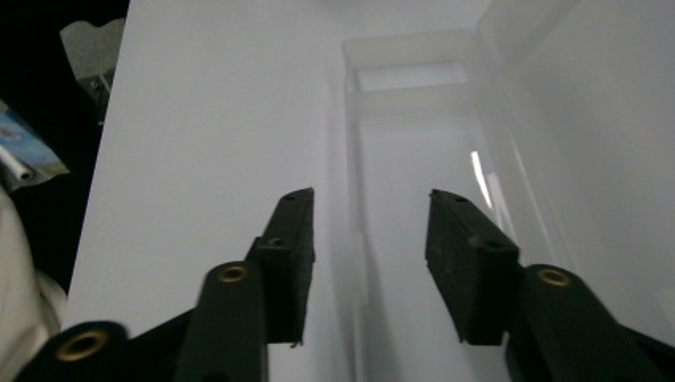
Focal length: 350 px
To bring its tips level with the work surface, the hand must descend 4.0 cm.
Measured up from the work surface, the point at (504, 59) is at 0.0 cm.
